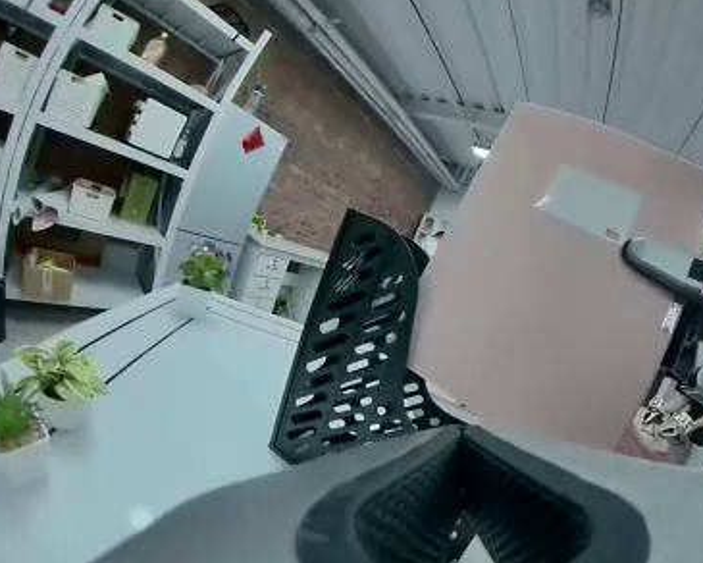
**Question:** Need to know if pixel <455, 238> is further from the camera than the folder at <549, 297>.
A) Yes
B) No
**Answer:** A

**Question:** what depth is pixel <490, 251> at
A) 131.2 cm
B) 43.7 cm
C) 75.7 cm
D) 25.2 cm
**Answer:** D

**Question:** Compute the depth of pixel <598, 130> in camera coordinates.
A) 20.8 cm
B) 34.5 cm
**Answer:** A

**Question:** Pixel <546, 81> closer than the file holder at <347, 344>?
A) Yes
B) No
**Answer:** B

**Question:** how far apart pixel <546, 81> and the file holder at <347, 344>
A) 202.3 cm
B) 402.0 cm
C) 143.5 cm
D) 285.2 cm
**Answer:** D

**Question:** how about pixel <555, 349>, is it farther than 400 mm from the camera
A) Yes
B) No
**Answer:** B

